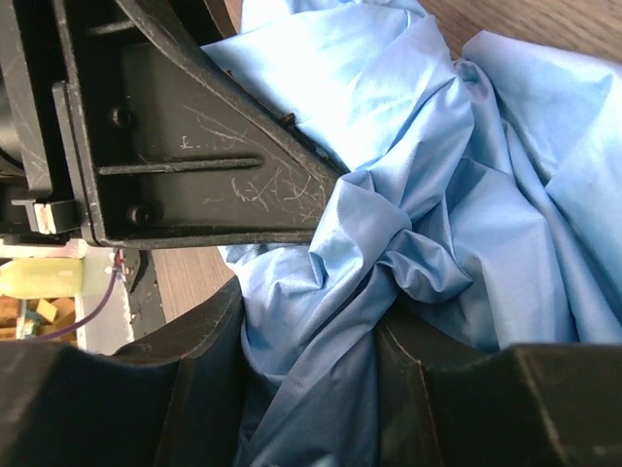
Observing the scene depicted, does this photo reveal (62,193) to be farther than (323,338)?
Yes

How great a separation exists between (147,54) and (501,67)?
0.346 feet

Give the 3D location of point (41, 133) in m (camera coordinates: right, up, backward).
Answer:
(-0.077, 0.028, -0.107)

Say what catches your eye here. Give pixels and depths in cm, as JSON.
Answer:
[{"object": "fabric", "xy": [408, 223], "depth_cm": 9.9}]

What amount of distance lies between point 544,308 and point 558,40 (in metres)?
0.08

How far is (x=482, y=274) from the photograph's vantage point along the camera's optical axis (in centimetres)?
9.5

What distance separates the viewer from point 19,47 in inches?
4.01

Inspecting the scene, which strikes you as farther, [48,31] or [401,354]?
[48,31]

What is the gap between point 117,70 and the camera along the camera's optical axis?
0.362ft

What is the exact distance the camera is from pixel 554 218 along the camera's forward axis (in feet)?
0.32

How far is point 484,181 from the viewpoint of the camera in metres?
0.10

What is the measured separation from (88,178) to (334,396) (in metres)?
0.09

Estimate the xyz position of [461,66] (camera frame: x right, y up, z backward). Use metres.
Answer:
(0.047, 0.052, -0.119)

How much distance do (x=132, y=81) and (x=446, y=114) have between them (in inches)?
3.54

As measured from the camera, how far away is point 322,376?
9.2cm

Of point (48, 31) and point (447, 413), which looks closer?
point (447, 413)

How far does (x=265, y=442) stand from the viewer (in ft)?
0.33

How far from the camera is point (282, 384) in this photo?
95mm
